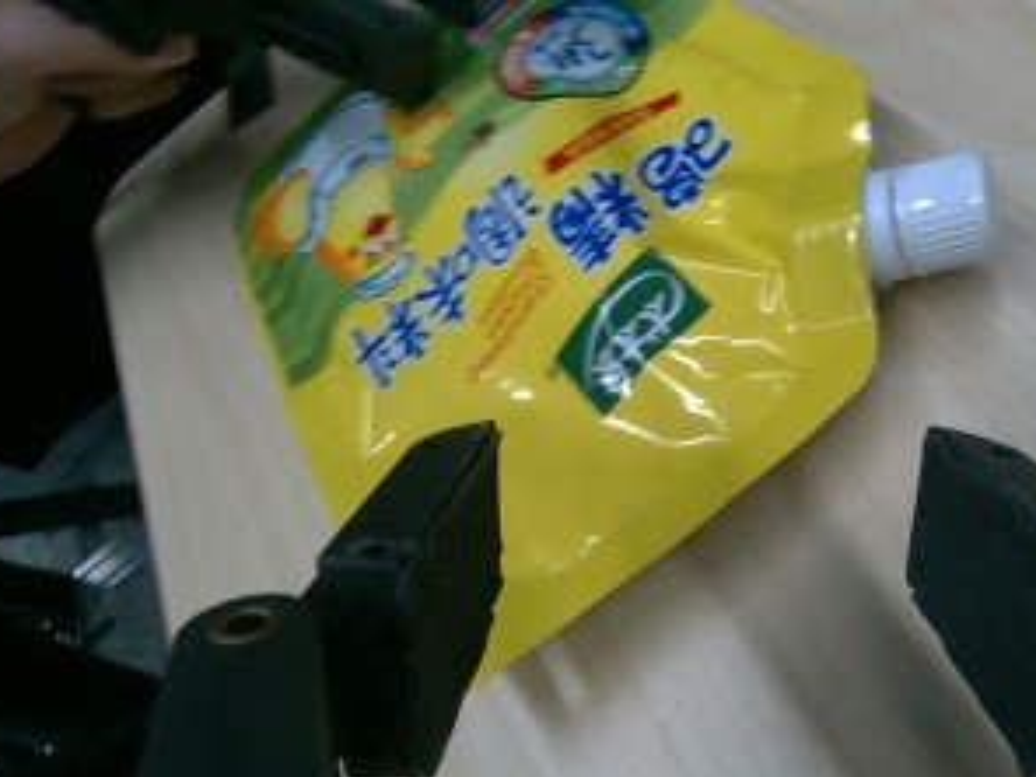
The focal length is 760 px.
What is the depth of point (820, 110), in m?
0.157
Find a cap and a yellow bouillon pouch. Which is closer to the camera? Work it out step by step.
Cap: pixel (929, 208), depth ≈ 13.5 cm
Yellow bouillon pouch: pixel (558, 257), depth ≈ 16.5 cm
Depths: 13.5 < 16.5
Closer to the camera: cap
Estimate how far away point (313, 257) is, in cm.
20.7
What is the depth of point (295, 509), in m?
0.201
